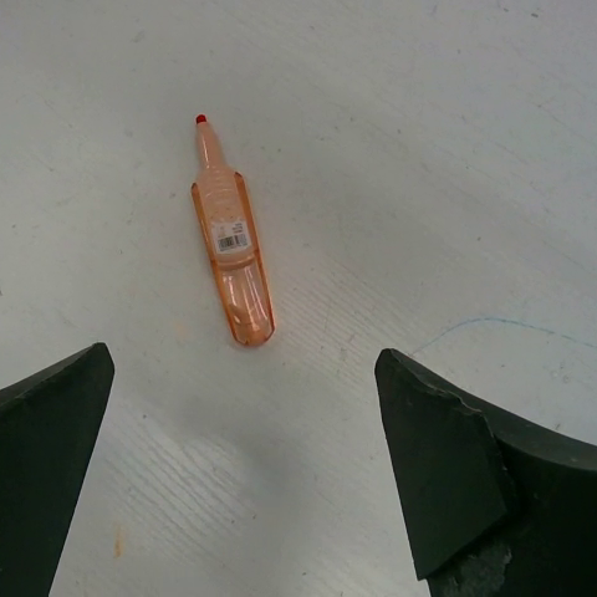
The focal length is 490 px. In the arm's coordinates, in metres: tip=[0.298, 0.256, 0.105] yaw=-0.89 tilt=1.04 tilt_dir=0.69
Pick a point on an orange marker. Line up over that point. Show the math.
Orange marker: pixel (219, 192)
Going straight down, the gripper lands at: (254, 367)
Offset right in the picture ≈ -0.017 m
Offset up in the picture ≈ 0.083 m
Picture right, in the arm's axes = (cos(yaw), sin(yaw)) = (cos(-0.89), sin(-0.89)) = (0.629, -0.777)
Picture up, in the arm's axes = (-sin(yaw), cos(yaw)) = (0.777, 0.629)
Move = offset right × picture right + offset up × picture up = -0.017 × (0.629, -0.777) + 0.083 × (0.777, 0.629) = (0.054, 0.065) m
Target = tip + move = (0.298, 0.256) + (0.054, 0.065) = (0.352, 0.321) m
Distance to move = √(0.054² + 0.065²) = 0.085 m
Lined up already (within 0.02 m)? 0.085 ≥ 0.02, so no
